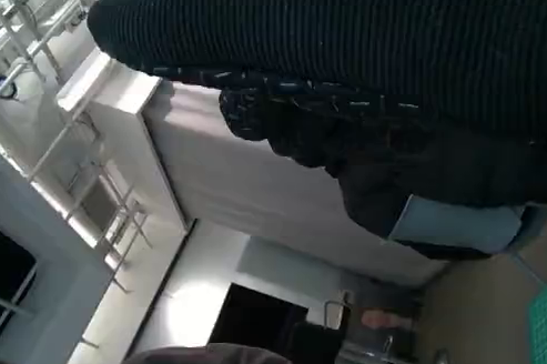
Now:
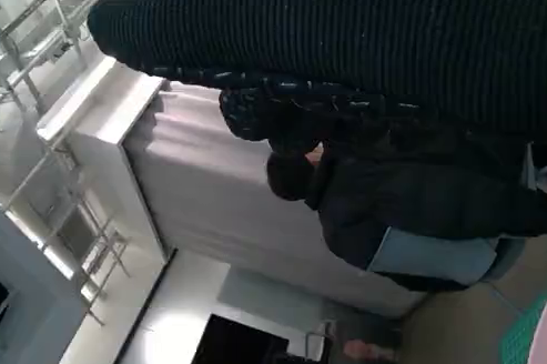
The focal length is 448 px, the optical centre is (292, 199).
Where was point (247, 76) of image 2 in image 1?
on the gripper
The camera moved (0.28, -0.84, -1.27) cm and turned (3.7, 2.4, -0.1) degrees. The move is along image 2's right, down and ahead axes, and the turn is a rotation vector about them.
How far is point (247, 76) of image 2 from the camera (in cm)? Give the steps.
Match in image 1: it moves with the camera, so can't triangulate
Estimated depth ≈ 7.3 cm
